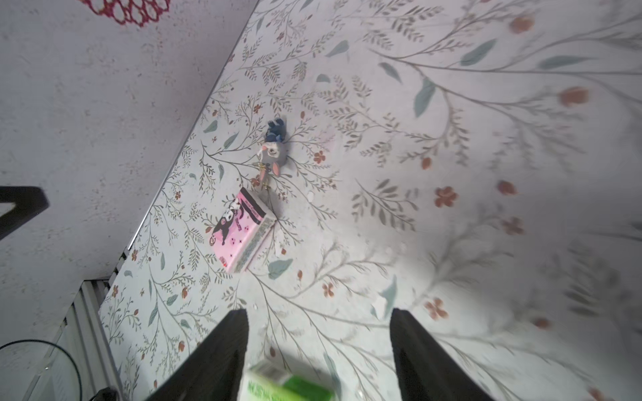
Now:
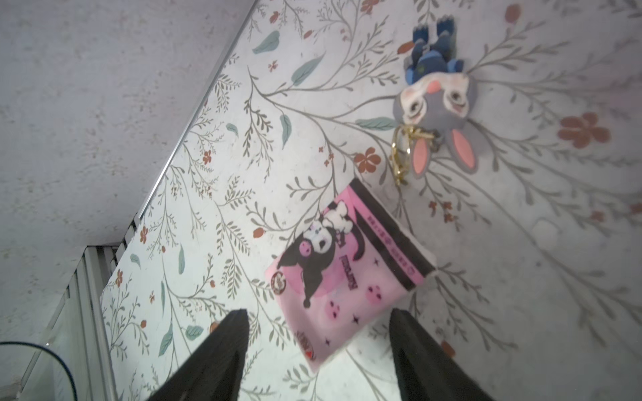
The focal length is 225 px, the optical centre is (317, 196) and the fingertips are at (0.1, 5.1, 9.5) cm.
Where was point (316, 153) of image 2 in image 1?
[235, 182]
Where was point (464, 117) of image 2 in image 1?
[278, 157]
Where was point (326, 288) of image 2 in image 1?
[230, 234]
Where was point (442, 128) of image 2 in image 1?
[269, 162]
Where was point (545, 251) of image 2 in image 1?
[310, 202]
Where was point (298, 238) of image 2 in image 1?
[221, 218]
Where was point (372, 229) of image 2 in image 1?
[246, 205]
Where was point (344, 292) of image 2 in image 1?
[236, 232]
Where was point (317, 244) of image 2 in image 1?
[227, 218]
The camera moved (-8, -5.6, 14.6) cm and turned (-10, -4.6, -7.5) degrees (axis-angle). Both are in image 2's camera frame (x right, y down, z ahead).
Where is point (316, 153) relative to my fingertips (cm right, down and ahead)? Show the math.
In image 1: (235, 182)
Lens distortion: small
Without the rotation = (235, 182) rotated by (10, 4.6, 7.5) degrees = (258, 133)
Disparity in x = 258 − 316 = -58 px
Pixels from centre = 258 − 317 = -59 px
Depth = (focal length × move right − pixels from centre × move ahead) / disparity = (225 × (-8) − (-59) × 14.6) / (-58) = (-1800 − (-861.4)) / (-58) = -938.6 / (-58) = 16.2 cm
Right of the camera ≈ -0.1 cm
Down from the camera ≈ -2.8 cm
From the fingertips = (right, down, depth) − fingertips = (-0.1, -2.8, 16.2) − (0.1, 5.1, 9.5) = (-0.2, -7.9, 6.7) cm
Between the fingers? no
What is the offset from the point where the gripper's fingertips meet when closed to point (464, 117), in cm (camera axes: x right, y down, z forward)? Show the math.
In image 1: (278, 157)
Lens distortion: small
Without the rotation = (278, 157) rotated by (10, 4.6, 7.5) degrees = (303, 112)
Disparity in x = 303 − 464 = -161 px
Pixels from centre = 303 − 317 = -14 px
Depth = (focal length × move right − pixels from centre × move ahead) / disparity = (225 × (-8) − (-14) × 14.6) / (-161) = (-1800 − (-204.4)) / (-161) = -1595.6 / (-161) = 9.9 cm
Right of the camera ≈ 6.5 cm
Down from the camera ≈ -3.3 cm
From the fingertips = (right, down, depth) − fingertips = (6.5, -3.3, 9.9) − (0.1, 5.1, 9.5) = (6.4, -8.4, 0.4) cm
Between the fingers? no
